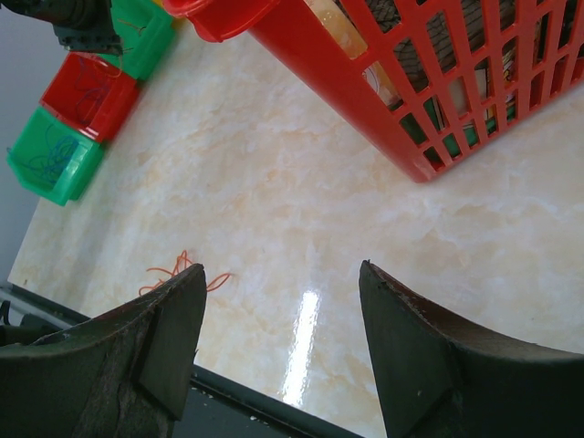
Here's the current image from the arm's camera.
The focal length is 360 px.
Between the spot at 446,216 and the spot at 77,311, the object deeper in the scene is the spot at 77,311.
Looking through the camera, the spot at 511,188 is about 0.254 metres away.
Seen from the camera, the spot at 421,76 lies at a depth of 0.181 metres.
